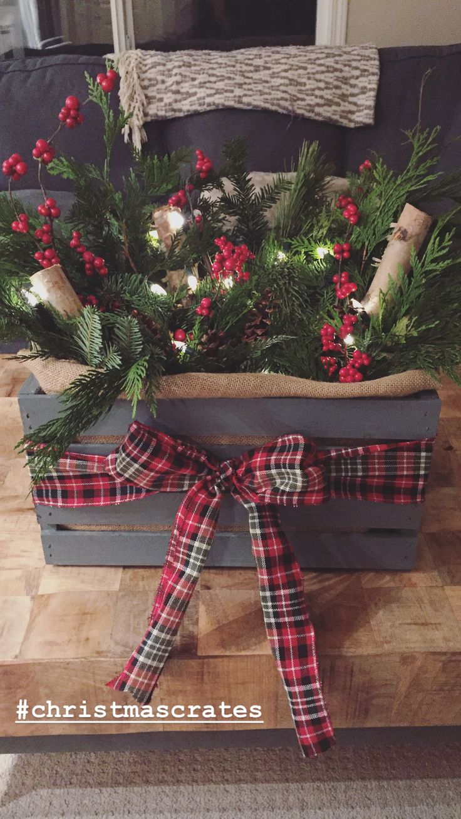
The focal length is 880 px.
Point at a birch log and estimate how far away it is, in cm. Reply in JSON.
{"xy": [397, 253], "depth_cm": 99.6}
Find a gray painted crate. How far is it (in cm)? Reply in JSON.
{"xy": [245, 419], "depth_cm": 92.7}
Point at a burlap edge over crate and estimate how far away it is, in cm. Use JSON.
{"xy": [240, 382], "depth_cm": 90.0}
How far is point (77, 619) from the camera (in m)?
0.968
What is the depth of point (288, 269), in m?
0.997
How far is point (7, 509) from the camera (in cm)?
110.4
